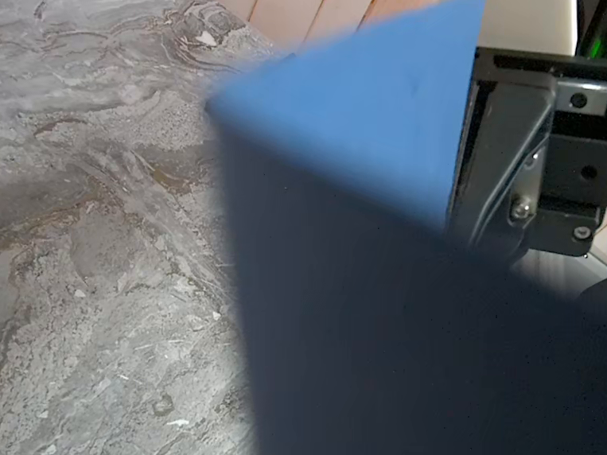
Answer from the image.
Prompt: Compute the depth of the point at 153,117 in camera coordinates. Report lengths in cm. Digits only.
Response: 48.0

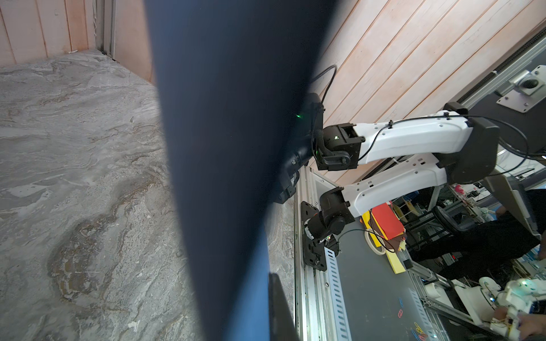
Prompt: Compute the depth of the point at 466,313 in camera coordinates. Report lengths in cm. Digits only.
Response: 70.6

